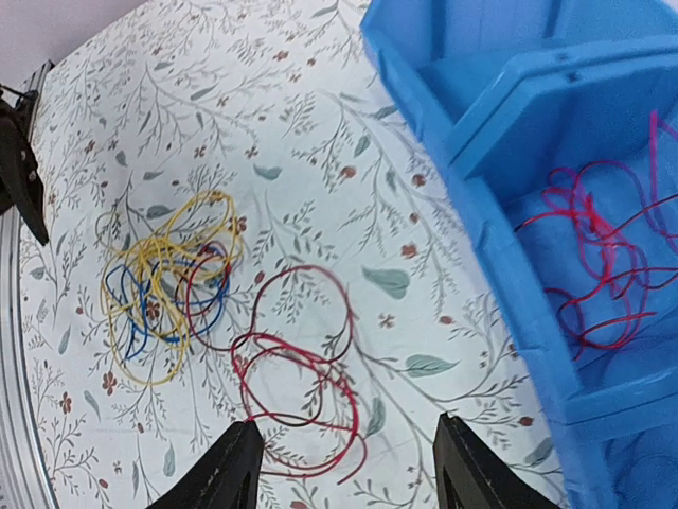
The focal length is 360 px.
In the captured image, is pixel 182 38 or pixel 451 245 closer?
pixel 451 245

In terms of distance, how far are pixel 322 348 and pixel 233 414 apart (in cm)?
7.6

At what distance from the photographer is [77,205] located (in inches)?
12.38

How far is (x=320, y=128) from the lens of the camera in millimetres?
290

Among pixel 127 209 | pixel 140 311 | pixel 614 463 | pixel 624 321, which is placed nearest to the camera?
pixel 614 463

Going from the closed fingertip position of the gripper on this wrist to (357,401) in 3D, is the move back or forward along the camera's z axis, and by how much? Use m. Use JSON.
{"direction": "forward", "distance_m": 0.116}

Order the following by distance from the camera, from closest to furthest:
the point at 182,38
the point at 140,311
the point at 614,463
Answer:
the point at 614,463 → the point at 140,311 → the point at 182,38

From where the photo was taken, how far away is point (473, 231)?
199 mm

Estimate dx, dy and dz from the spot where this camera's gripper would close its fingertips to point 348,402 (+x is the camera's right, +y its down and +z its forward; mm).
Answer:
(3, 40, 117)

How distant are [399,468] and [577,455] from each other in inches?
4.12

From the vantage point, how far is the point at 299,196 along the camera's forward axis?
0.269 meters

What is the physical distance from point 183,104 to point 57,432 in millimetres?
347

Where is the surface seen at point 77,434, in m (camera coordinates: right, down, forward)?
(-0.224, 0.155, 0.225)

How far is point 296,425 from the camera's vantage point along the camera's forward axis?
209 mm

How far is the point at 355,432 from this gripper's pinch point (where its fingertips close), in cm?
12.4

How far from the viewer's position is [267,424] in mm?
212

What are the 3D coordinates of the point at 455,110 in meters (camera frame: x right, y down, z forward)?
(0.094, -0.115, 0.271)

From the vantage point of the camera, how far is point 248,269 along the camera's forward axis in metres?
0.254

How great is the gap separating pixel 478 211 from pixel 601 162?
0.149 metres

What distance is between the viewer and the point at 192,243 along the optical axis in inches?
10.63

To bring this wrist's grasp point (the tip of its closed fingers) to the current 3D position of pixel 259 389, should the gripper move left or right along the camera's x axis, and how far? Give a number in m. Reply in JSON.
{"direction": "left", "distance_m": 0.055}

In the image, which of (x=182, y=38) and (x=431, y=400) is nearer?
(x=431, y=400)

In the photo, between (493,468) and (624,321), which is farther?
(624,321)

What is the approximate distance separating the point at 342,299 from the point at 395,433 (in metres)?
0.092

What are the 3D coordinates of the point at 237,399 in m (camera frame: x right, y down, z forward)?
(-0.068, 0.098, 0.221)

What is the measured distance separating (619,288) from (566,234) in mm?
56

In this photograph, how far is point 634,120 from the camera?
7.27 inches
